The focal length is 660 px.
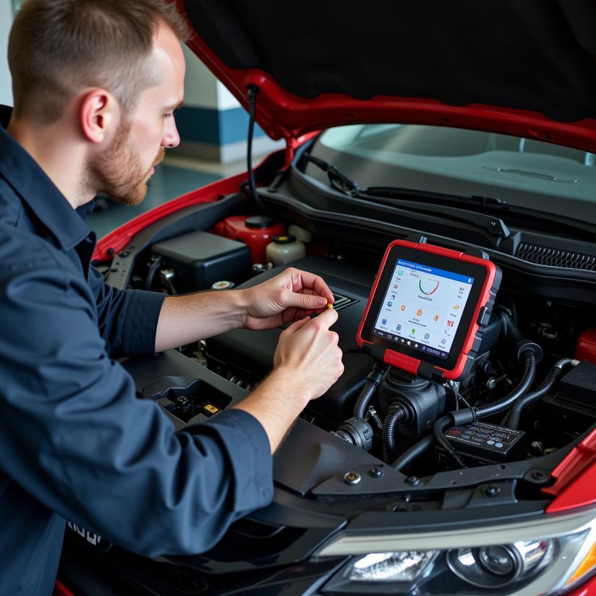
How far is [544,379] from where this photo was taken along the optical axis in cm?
137

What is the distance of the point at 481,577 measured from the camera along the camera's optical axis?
0.98 meters

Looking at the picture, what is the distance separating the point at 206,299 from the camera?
1522 millimetres

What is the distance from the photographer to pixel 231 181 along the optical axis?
7.97 feet

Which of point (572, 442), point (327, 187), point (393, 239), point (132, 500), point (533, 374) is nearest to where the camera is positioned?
point (132, 500)

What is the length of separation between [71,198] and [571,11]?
3.19ft

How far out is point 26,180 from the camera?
1.05 meters

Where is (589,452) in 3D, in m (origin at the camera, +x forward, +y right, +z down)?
(1.05, 0.47, 0.25)

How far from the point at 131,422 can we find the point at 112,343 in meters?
0.62

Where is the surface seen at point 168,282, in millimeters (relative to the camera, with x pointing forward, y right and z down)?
(1926, -380, -45)

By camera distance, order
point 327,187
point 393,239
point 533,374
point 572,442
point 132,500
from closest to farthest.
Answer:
point 132,500, point 572,442, point 533,374, point 393,239, point 327,187

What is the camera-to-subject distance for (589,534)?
951 millimetres

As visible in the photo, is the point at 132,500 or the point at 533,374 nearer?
the point at 132,500

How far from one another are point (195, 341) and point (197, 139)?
18.8 ft

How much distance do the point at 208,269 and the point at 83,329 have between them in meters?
0.95

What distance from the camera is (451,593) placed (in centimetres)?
97

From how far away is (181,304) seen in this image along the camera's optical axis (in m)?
1.54

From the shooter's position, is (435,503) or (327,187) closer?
(435,503)

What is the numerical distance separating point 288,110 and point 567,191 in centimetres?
88

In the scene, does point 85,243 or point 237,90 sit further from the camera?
point 237,90

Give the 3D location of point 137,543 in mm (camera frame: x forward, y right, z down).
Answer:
(917, -224, 343)

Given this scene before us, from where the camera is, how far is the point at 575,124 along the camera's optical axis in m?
1.48

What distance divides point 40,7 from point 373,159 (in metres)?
1.15
